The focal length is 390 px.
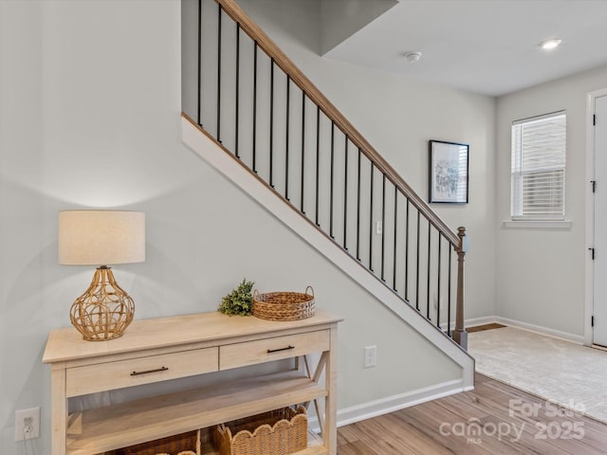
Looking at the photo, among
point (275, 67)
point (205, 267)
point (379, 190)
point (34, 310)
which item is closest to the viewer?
point (34, 310)

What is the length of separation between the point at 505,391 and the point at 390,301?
3.86 ft

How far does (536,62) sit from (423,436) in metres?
3.39

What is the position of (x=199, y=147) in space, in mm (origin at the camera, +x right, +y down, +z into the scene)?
(-518, -400, 1969)

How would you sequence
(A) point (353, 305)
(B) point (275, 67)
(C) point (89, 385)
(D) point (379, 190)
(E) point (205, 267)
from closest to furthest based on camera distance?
(C) point (89, 385), (E) point (205, 267), (A) point (353, 305), (B) point (275, 67), (D) point (379, 190)

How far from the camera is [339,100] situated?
359 centimetres

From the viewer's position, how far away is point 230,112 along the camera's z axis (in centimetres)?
305

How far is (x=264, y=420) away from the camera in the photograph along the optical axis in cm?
198

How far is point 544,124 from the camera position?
4281mm

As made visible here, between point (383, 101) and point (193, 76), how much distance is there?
1.86 meters

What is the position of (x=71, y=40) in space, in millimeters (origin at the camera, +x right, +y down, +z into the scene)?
(-1029, -831, 1751)

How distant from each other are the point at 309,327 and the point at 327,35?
2.58 m

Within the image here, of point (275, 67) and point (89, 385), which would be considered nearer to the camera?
point (89, 385)

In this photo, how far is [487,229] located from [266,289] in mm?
3518

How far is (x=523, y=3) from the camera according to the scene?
2.63m

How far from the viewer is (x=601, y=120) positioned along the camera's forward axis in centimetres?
376

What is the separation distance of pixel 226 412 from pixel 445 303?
10.2ft

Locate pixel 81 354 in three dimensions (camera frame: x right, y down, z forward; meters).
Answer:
(-0.79, 0.45, 1.40)

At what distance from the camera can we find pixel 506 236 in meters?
4.68

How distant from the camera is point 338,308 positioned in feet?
7.82

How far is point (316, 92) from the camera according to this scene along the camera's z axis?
2258mm

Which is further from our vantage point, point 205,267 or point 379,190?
point 379,190
